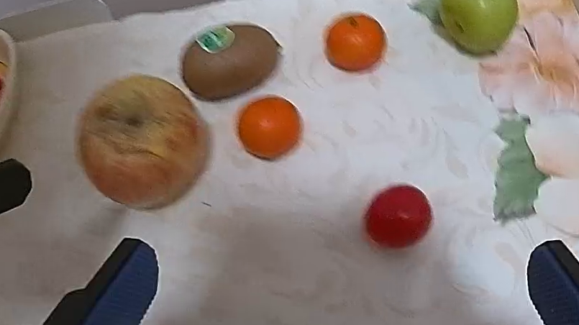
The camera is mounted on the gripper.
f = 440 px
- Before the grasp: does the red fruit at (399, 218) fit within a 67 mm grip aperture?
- yes
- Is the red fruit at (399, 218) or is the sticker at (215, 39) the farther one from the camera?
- the sticker
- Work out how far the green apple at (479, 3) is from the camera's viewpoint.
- 255 mm
